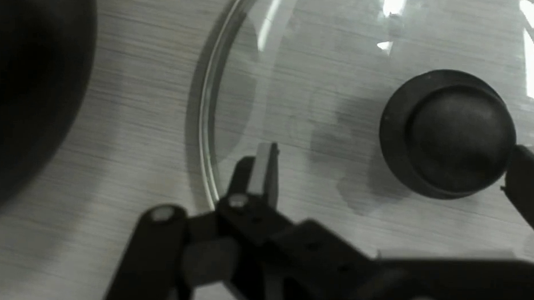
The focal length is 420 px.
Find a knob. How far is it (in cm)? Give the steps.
Position in the image: (457, 139)
Endpoints: (416, 75), (475, 193)
Apparent size = sqrt((475 - 416)^2 + (193 - 75)^2) = 132 px
True size: about 5.7 cm
Distance = focal length * true size / apparent size = 420 * 5.7 / 132 = 18.1 cm
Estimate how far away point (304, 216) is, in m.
0.237
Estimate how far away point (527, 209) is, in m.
0.147
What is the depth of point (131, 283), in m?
0.086
